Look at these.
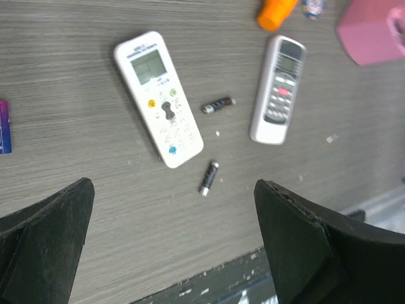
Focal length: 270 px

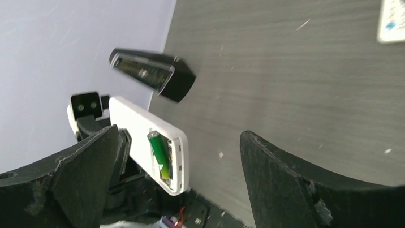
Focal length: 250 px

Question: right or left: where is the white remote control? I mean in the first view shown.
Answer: left

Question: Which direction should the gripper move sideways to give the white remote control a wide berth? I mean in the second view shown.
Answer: left

